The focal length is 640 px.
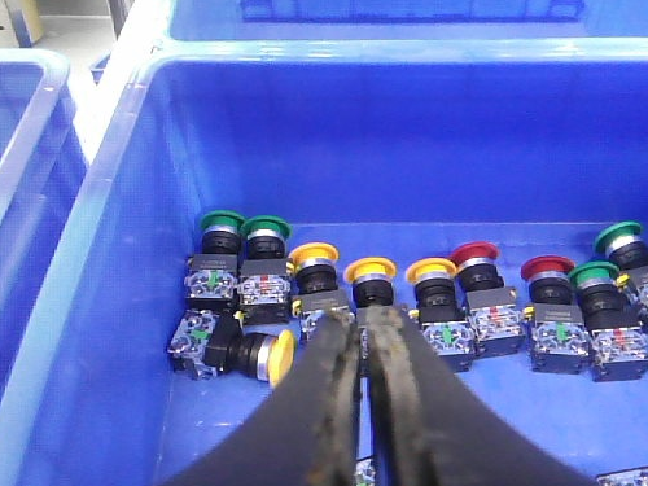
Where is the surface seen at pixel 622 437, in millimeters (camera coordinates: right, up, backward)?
(188, -122, -401)

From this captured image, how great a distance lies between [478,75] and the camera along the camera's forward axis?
1.334 feet

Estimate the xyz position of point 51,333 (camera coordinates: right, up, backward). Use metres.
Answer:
(-0.113, -0.037, -0.277)

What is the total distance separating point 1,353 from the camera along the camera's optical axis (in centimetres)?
31.6

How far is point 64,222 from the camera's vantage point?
0.382 meters

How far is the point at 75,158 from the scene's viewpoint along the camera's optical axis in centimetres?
41.0

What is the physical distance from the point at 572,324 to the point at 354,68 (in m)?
0.223

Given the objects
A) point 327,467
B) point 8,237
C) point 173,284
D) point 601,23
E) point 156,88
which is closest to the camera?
point 327,467

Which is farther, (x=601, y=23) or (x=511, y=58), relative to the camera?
(x=601, y=23)

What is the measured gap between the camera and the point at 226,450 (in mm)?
72

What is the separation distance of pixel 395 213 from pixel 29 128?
264 mm

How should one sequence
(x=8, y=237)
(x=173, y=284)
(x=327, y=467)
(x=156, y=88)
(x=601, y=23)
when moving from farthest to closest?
(x=601, y=23) > (x=173, y=284) > (x=156, y=88) > (x=8, y=237) > (x=327, y=467)

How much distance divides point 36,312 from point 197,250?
7.92 inches

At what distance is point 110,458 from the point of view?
32.7 cm

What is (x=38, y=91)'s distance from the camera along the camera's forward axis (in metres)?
0.388

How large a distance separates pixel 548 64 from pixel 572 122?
54mm

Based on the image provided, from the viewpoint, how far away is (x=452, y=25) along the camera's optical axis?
686 mm

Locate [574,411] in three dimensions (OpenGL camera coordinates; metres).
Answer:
(0.162, -0.109, -0.413)

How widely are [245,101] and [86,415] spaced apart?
0.717 feet

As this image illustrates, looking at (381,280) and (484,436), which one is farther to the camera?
(381,280)

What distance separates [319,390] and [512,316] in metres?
0.370

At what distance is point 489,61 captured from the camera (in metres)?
0.400

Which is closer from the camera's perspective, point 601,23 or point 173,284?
point 173,284
